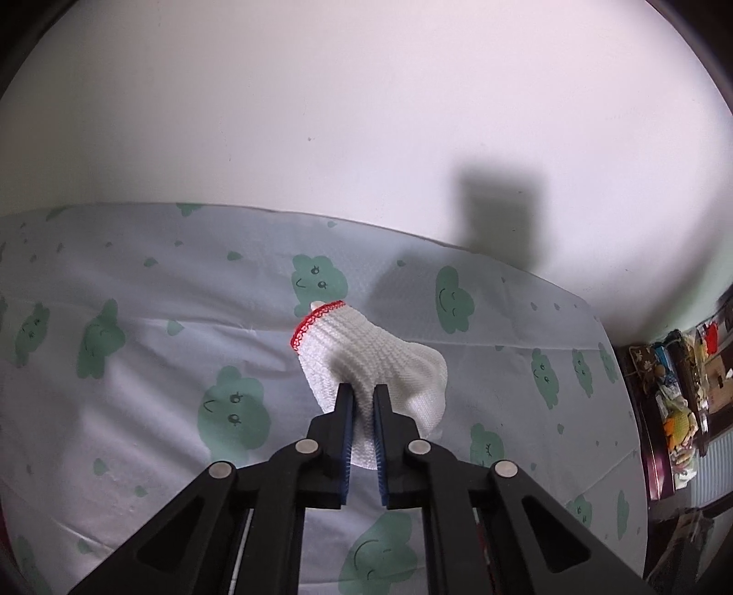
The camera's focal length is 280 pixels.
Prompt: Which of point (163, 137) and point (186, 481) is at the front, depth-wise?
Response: Point (186, 481)

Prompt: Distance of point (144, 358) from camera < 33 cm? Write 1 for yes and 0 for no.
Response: 1

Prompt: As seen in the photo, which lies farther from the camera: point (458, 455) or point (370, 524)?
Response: Point (458, 455)

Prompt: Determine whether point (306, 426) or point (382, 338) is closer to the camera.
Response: Point (382, 338)

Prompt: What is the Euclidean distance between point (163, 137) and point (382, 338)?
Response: 24.9 cm

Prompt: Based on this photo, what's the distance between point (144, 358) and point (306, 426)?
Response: 11.9 cm

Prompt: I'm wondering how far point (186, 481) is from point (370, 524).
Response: 11.0 cm

